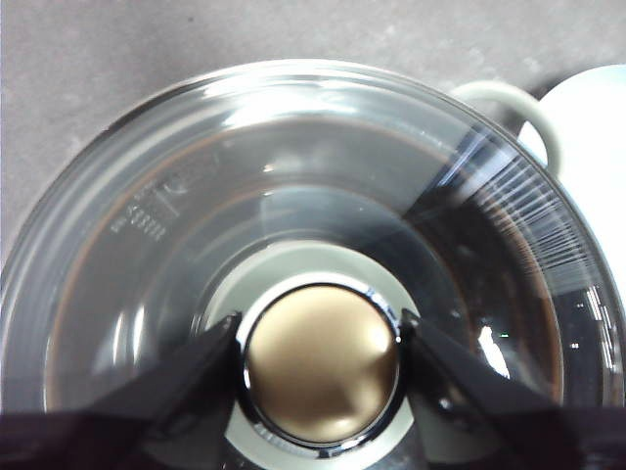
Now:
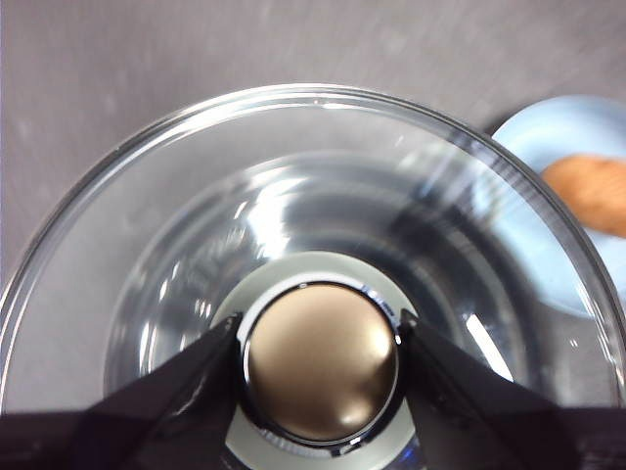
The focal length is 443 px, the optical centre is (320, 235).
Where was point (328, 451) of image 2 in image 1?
moved
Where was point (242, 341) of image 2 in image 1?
moved
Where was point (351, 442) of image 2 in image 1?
moved
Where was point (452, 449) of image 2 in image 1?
on the gripper
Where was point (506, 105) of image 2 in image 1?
[560, 66]
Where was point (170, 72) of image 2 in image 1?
out of view
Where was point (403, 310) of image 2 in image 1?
moved
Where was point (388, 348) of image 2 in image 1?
moved
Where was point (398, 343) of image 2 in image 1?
moved
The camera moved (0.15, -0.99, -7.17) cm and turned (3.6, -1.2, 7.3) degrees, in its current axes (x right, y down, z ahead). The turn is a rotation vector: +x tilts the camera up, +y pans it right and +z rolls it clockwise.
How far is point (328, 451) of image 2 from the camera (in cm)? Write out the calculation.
Match in image 1: it moved, so can't triangulate
Depth ≈ 10.3 cm
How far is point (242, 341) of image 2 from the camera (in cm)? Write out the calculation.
Match in image 1: it moved, so can't triangulate
Depth ≈ 11.3 cm
